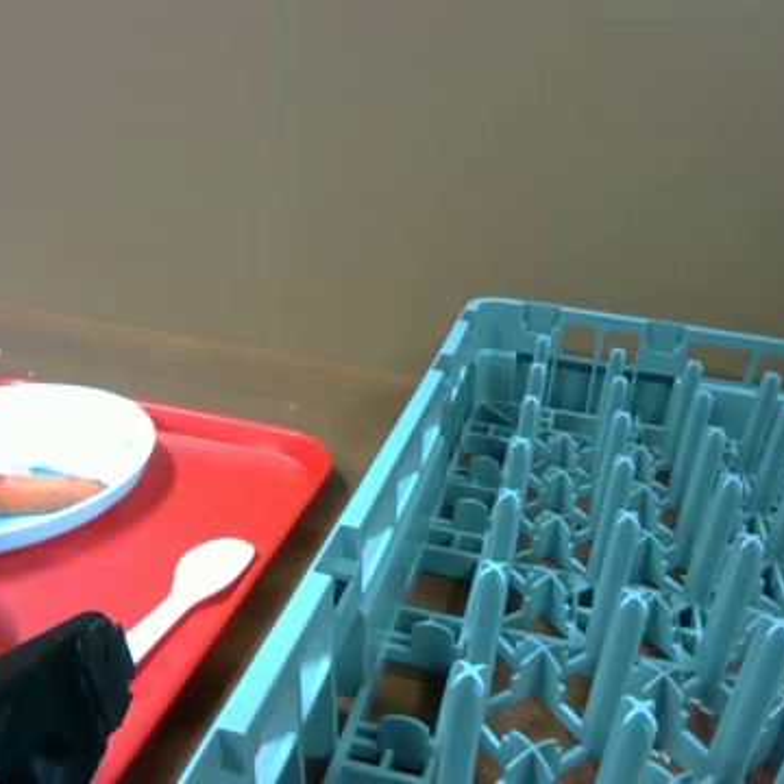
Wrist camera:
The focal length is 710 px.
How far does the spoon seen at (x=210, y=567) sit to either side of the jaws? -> 0.133 m to the left
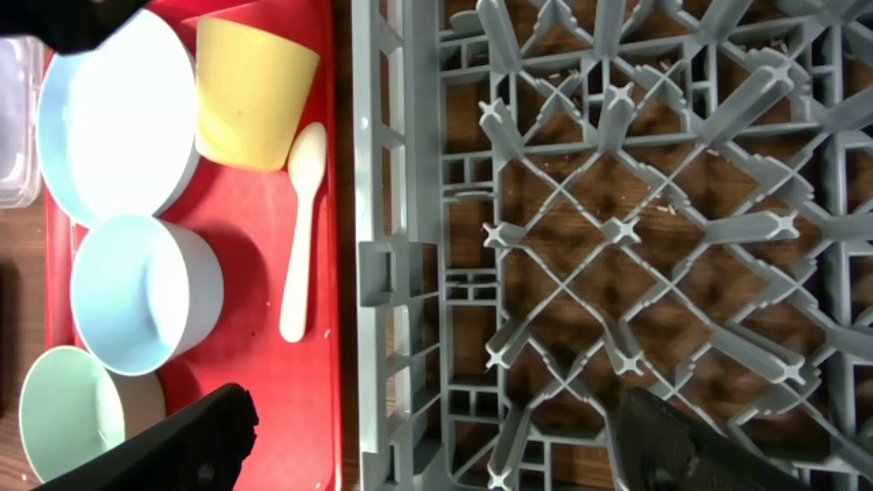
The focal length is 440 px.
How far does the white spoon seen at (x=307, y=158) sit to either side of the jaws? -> 0.091 m to the left
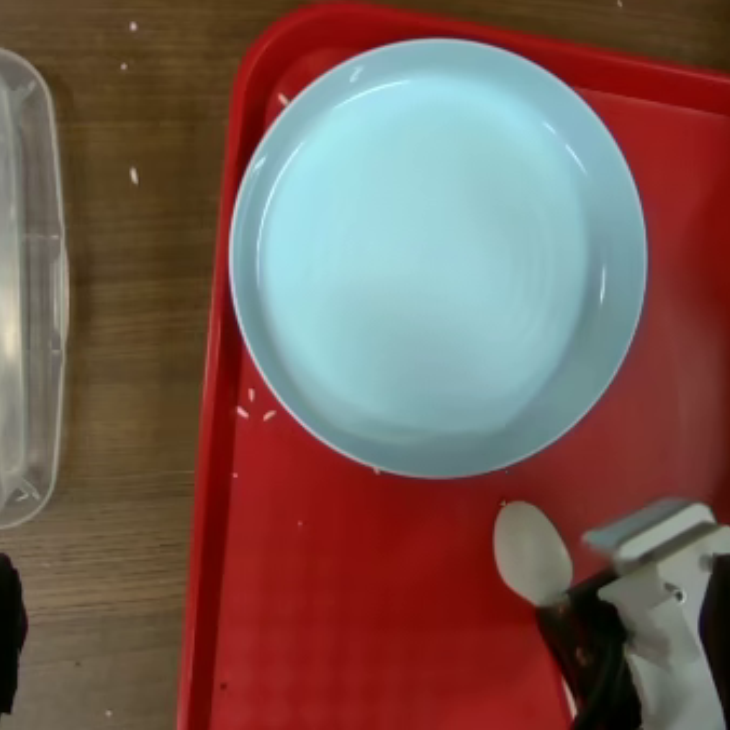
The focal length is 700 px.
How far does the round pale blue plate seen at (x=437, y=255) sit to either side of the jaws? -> 0.032 m to the right
